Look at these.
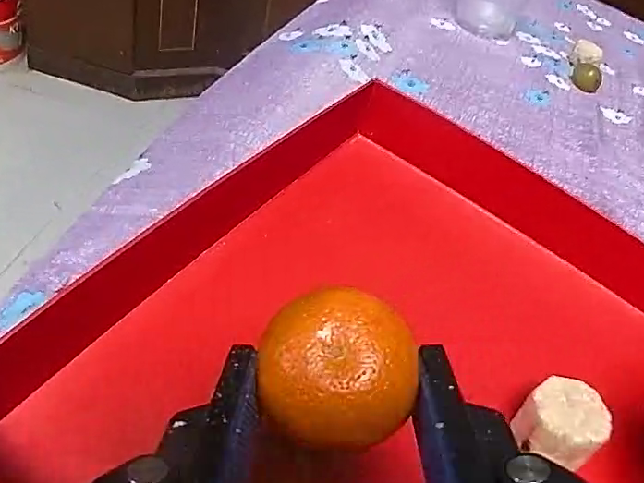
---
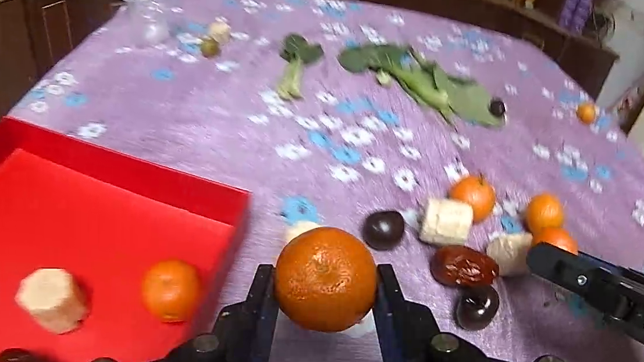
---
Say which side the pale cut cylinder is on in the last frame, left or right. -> left
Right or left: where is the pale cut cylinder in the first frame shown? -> right
